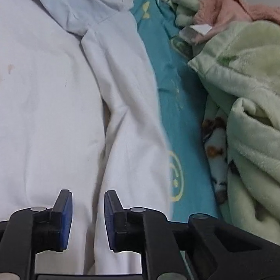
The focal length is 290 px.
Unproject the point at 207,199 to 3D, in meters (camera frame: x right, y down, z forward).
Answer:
(0.118, 0.102, 0.476)

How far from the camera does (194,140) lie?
52.6 centimetres

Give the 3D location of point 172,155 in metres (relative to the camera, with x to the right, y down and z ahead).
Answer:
(0.047, 0.022, 0.415)

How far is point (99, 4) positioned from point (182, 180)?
27.4 cm

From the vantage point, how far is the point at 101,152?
0.277 m

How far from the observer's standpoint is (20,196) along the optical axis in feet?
0.664

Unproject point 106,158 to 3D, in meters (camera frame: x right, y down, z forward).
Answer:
(-0.032, 0.018, 0.274)

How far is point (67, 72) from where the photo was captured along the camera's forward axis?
0.285m

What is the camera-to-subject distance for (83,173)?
252 mm

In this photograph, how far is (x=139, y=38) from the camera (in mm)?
400

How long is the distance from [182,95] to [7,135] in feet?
1.383

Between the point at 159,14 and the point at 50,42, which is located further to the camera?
the point at 159,14

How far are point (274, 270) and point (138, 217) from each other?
57mm

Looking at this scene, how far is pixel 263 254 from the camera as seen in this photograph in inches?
2.81

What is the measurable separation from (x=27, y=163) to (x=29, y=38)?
0.435 ft

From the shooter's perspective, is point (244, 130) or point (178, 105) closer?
point (244, 130)

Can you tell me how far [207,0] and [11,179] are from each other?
0.670 meters

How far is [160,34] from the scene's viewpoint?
0.568 m

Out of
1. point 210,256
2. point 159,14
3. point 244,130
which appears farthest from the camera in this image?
point 159,14

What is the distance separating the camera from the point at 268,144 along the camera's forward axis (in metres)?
0.397

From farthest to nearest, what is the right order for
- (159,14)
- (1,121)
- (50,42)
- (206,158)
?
(159,14), (206,158), (50,42), (1,121)

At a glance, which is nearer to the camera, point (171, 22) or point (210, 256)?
point (210, 256)

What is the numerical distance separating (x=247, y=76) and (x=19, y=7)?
1.248ft
